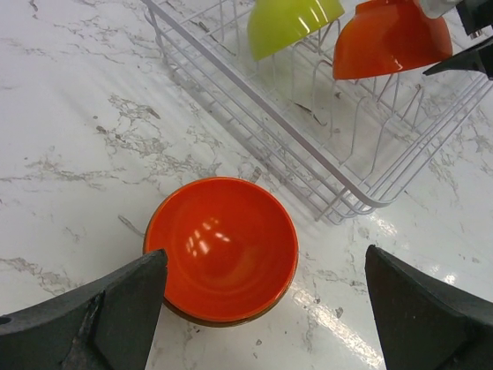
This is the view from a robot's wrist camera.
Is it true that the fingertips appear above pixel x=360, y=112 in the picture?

No.

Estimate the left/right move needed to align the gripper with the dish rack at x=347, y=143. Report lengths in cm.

Right: 9.8 centimetres.

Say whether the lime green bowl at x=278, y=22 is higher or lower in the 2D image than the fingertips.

Higher.

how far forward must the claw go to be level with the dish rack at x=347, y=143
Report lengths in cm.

25.4 centimetres.

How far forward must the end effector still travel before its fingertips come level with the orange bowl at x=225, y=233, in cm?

9.2 centimetres.

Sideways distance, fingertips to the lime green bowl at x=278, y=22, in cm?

Right: 1.2 centimetres.

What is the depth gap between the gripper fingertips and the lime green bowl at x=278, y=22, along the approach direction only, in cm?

28.2 centimetres.

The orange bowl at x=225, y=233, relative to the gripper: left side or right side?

Left.

